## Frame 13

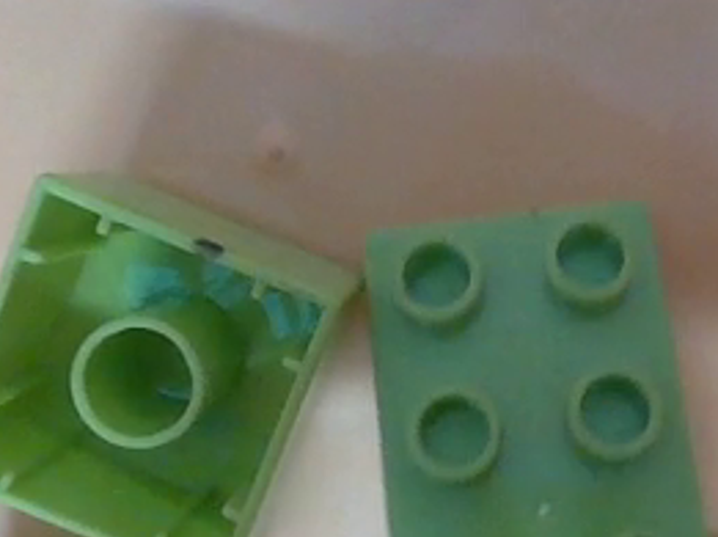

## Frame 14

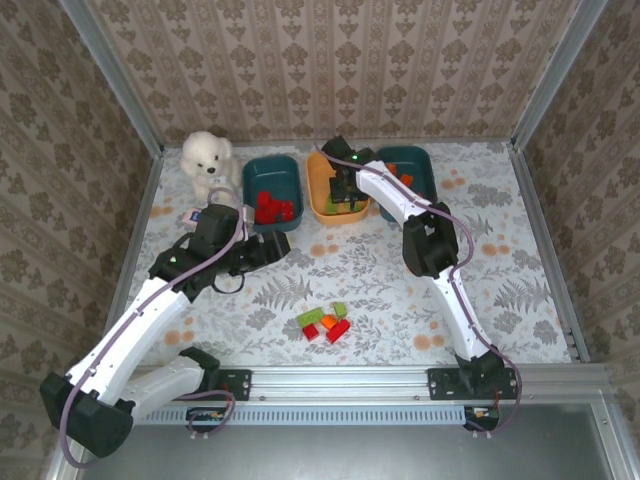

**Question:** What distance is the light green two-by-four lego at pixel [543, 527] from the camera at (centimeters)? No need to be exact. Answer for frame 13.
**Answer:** 10cm

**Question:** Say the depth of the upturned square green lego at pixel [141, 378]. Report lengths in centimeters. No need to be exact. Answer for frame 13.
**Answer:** 12cm

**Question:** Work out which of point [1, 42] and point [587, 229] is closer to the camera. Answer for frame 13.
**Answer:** point [587, 229]

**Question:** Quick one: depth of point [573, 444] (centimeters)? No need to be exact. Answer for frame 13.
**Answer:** 10cm

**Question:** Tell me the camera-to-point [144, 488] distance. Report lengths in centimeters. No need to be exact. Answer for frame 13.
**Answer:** 12cm

